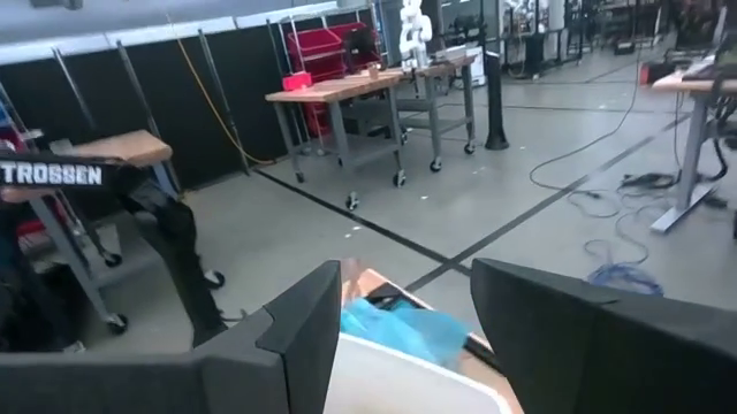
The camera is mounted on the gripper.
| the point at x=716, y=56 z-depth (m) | 2.0 |
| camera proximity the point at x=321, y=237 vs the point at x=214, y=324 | point at x=214, y=324 |
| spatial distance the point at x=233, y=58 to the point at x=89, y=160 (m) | 4.5 |
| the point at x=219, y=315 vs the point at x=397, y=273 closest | point at x=219, y=315 |
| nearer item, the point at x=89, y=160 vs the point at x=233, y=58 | point at x=89, y=160 |
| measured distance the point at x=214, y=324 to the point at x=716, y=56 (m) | 2.7 |
